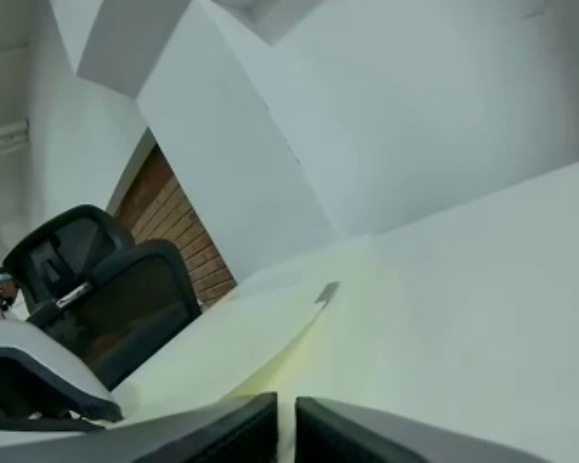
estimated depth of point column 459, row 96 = 50.0 centimeters
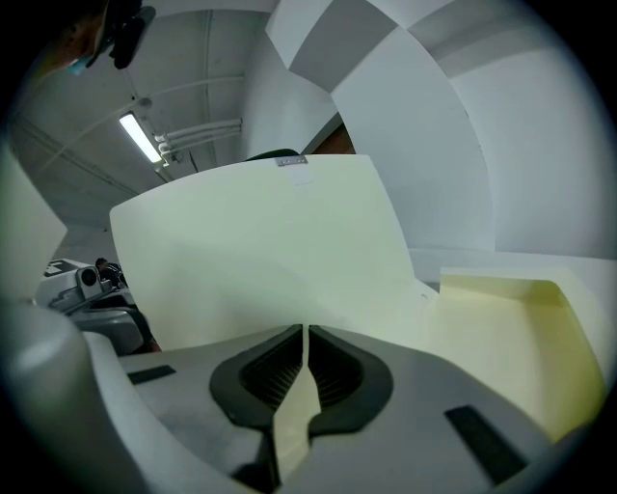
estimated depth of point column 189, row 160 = 217.1 centimeters
